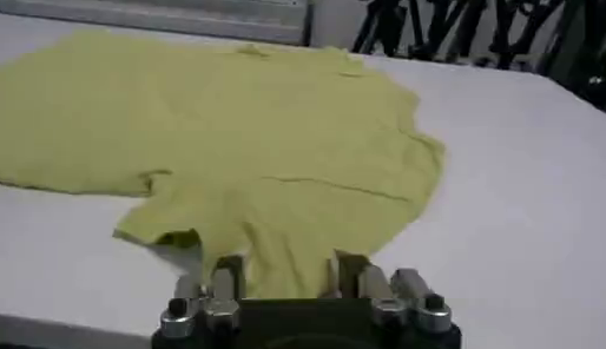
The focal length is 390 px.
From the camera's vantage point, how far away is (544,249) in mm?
252

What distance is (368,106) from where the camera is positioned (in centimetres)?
40.3

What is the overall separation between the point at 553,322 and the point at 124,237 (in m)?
0.23

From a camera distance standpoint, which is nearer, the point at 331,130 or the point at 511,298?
the point at 511,298

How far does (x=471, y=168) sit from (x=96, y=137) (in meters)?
0.30

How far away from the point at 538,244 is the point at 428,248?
3.02 inches

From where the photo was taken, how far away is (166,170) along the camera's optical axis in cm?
26.9

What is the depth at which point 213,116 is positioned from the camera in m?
0.35

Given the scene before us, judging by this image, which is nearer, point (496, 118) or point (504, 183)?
point (504, 183)

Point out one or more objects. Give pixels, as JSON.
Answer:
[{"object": "sleeve", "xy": [274, 248]}]

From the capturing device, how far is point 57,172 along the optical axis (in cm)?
25.2

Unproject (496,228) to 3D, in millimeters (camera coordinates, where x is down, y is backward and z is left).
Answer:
(36, -264, -129)

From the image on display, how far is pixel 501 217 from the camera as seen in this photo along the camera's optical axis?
274mm

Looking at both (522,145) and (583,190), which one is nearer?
(583,190)

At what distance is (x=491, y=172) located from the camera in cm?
32.5

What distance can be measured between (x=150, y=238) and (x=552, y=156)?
34.8 cm

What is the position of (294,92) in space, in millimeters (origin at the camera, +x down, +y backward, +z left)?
(-86, -414, 10)

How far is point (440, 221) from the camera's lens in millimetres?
263
